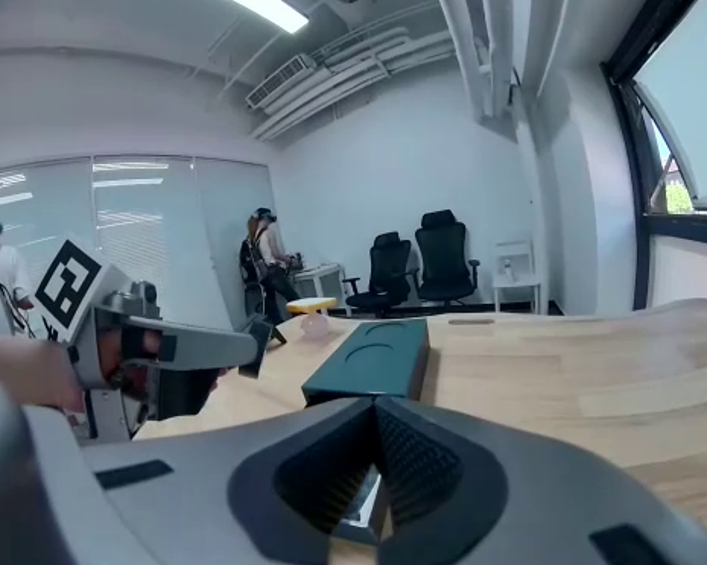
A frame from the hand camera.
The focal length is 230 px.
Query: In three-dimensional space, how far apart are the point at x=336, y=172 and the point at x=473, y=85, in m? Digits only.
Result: 1.875
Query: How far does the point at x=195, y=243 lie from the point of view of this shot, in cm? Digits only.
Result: 234.8
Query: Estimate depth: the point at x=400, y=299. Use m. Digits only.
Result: 2.189
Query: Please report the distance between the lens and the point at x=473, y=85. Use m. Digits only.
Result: 1.253
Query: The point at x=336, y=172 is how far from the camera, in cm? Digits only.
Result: 278.5
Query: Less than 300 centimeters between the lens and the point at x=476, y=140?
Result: Yes.
